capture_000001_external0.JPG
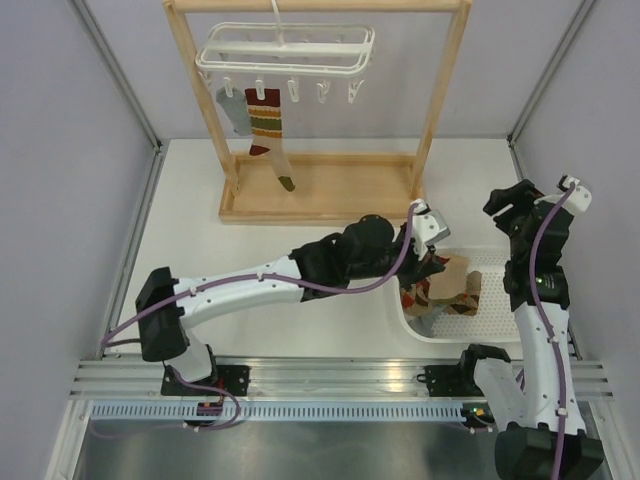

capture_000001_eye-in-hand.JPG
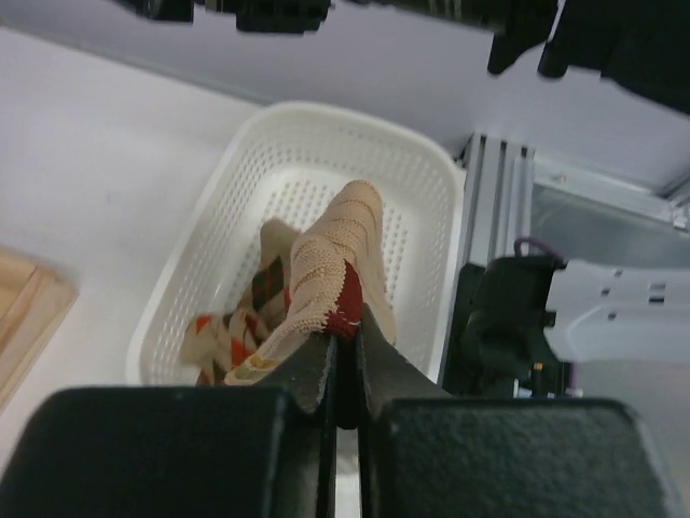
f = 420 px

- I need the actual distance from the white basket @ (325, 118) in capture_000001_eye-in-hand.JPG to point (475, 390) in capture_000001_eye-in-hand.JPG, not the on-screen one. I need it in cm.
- approximately 32.3 centimetres
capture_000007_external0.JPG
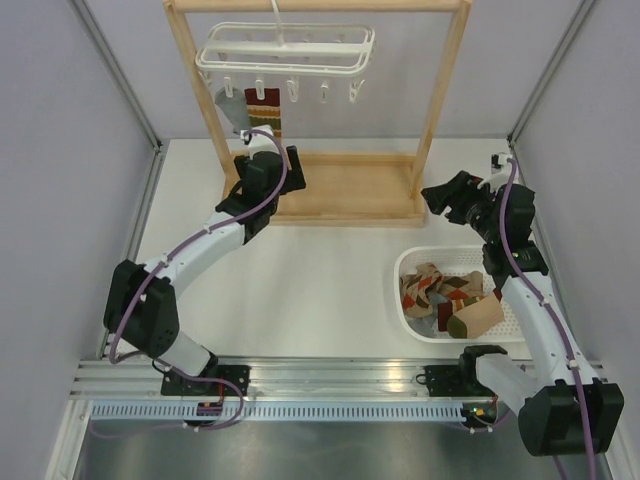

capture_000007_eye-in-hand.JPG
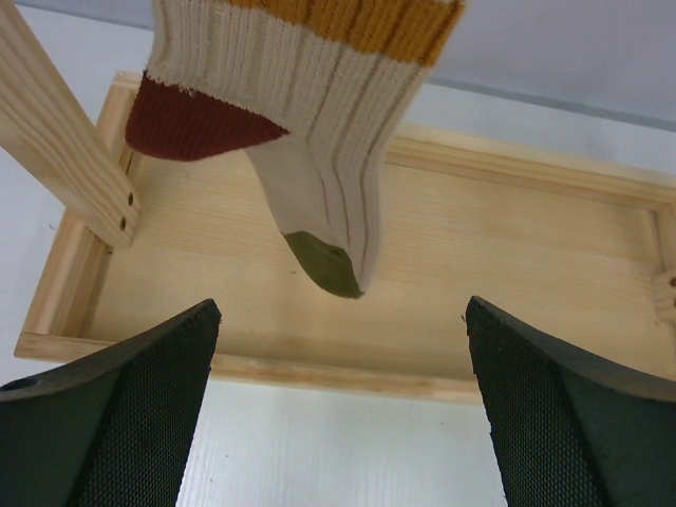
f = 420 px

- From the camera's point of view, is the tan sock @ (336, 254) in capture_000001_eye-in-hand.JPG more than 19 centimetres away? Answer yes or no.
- no
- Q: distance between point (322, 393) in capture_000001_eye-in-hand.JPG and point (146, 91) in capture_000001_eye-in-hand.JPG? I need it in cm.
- approximately 59.1 centimetres
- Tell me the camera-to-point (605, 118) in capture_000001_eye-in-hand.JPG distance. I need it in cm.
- approximately 52.1 centimetres
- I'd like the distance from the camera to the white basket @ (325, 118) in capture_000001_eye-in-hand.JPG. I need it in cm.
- approximately 45.7 centimetres
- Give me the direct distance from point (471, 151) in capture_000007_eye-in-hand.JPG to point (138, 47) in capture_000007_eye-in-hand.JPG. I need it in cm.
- approximately 34.9 centimetres
